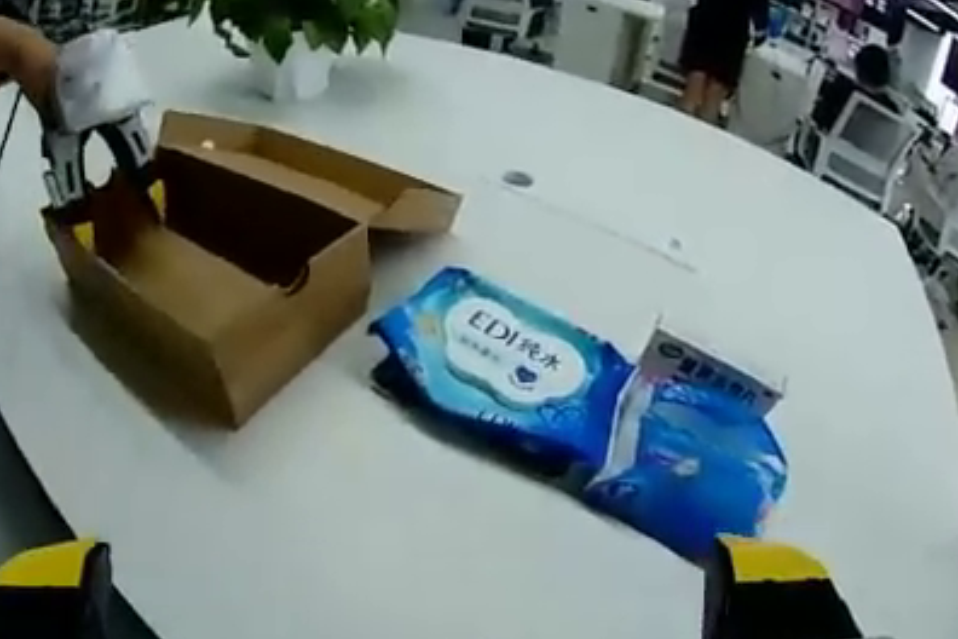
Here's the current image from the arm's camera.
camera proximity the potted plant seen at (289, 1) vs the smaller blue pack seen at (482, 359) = The smaller blue pack.
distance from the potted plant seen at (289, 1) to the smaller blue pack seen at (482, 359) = 0.640 meters.
